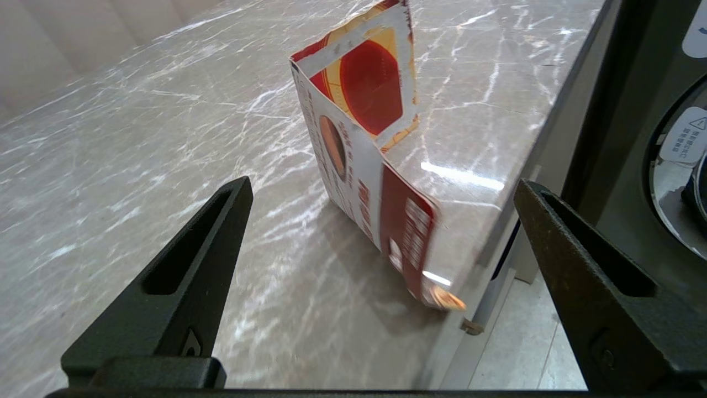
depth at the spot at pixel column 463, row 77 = 27 cm
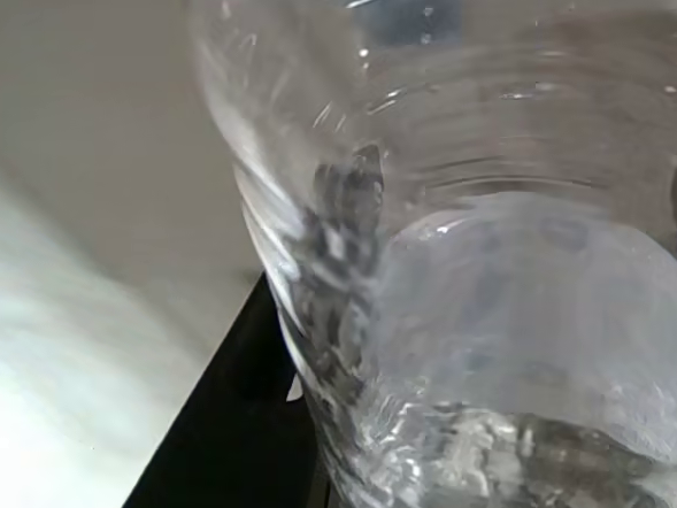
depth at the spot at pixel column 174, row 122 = 56 cm
